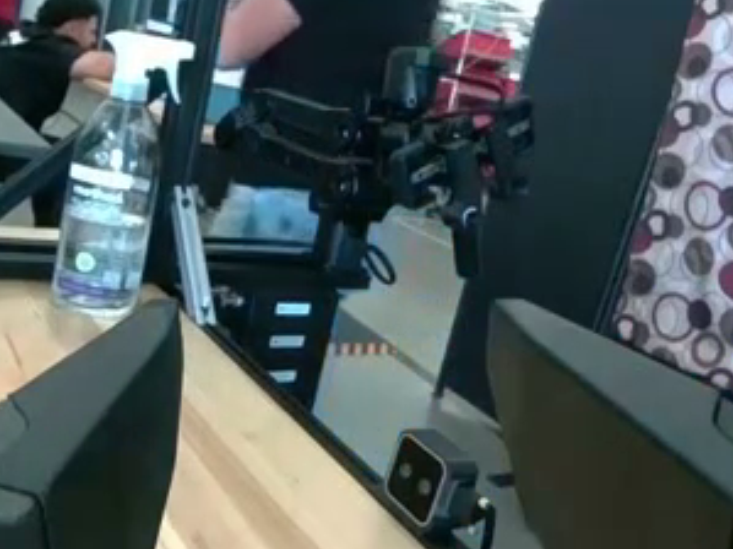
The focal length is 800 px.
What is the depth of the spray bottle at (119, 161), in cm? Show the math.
Real span ~ 24.9 cm
Edge pixels: (86, 313), (145, 43)
Span in pixels = sqrt((145 - 86)**2 + (313 - 43)**2) = 276 px
Distance = focal length * real span / span in pixels = 800 * 24.9 / 276 = 72.2 cm
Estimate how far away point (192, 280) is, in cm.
79.4
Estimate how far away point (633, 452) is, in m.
0.072
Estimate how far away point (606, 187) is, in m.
2.470
